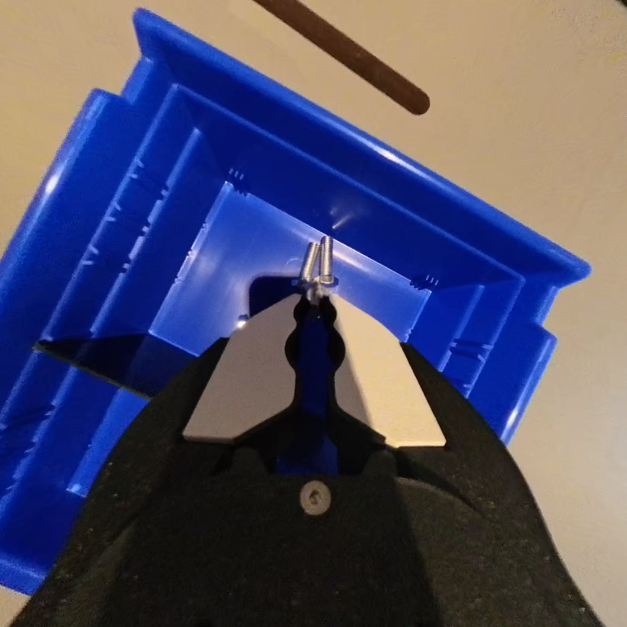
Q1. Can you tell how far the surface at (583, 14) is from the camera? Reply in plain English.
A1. I'd say 0.219m.

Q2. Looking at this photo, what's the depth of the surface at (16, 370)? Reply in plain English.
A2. It's 0.118m away.

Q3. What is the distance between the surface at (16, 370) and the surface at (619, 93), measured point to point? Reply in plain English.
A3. The distance is about 0.459m.

